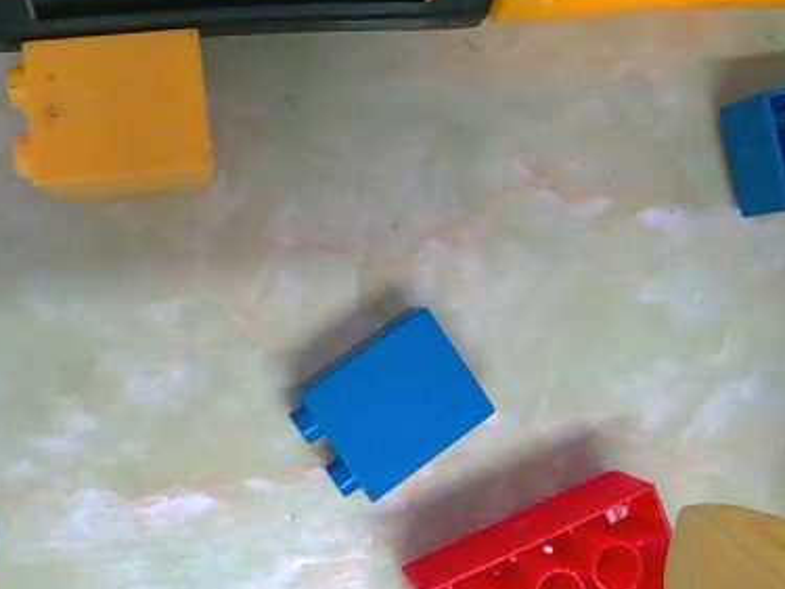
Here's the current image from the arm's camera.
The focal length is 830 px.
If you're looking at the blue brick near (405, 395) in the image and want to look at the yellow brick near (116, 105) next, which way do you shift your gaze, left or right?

Left

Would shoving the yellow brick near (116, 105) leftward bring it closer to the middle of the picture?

No

